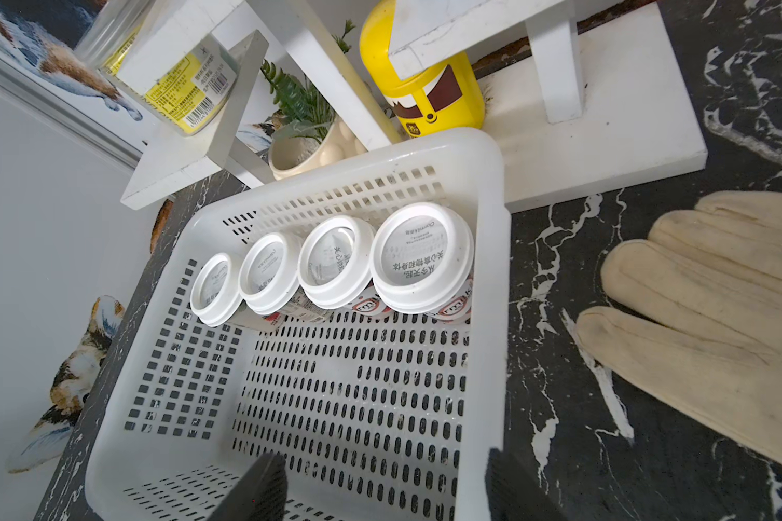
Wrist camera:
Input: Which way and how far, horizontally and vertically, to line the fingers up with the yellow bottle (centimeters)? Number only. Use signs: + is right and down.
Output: (4.0, -7.6)
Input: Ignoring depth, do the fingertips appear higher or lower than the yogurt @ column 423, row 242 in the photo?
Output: lower
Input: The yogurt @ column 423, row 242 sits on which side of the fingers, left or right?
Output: right
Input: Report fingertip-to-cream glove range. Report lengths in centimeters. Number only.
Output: 23.0
